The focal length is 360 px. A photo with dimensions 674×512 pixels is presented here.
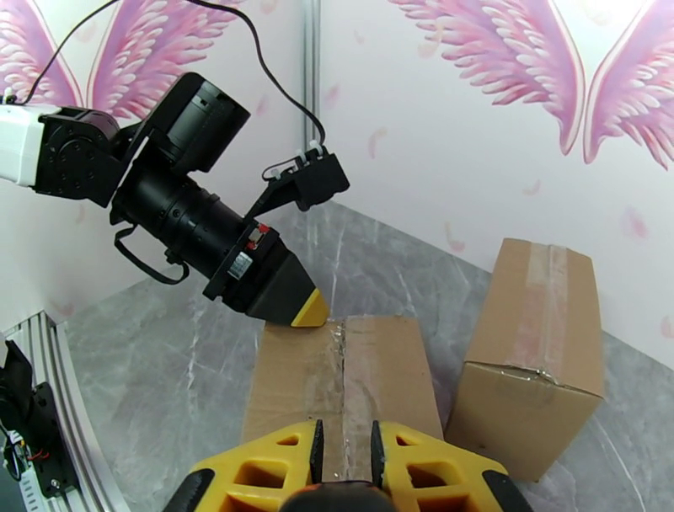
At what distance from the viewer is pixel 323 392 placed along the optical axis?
22.5 centimetres

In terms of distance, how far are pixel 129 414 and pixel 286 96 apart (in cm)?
67.0

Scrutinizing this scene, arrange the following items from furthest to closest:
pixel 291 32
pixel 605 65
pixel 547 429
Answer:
pixel 291 32 > pixel 605 65 > pixel 547 429

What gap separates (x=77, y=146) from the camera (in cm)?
17.8

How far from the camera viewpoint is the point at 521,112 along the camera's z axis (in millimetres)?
496

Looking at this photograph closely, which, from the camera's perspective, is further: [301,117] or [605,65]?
[301,117]

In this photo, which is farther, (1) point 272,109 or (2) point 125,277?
(1) point 272,109

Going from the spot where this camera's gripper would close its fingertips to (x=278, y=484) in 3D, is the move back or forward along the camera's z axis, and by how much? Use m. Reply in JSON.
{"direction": "back", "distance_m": 0.019}

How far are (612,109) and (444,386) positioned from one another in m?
0.478

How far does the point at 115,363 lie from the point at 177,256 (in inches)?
12.27

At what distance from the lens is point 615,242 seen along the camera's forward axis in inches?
17.56

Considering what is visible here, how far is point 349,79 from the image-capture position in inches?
28.14

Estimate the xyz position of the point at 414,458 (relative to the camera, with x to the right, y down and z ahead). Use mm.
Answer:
(15, 44, 68)

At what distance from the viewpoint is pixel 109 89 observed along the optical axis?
0.470 meters

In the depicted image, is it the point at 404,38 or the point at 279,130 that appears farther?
the point at 279,130

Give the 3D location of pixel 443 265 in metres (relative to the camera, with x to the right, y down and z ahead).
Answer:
(0.186, 0.018, 0.664)

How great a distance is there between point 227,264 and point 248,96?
594 millimetres

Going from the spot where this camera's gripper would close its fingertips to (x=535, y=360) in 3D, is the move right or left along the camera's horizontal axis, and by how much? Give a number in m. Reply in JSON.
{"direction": "right", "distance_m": 0.146}

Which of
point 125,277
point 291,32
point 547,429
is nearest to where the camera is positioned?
point 547,429

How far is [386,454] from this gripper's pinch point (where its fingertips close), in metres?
0.021

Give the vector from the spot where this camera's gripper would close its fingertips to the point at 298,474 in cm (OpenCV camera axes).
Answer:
(-1.2, -0.4, -2.7)

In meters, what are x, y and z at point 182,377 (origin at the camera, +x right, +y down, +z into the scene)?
(-0.220, 0.164, 0.421)

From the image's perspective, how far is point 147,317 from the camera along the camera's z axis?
514 mm

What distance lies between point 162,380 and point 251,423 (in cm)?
28.9

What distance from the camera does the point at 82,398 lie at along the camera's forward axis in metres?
0.358

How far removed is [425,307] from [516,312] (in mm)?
270

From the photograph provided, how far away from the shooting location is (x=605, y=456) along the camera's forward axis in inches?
11.69
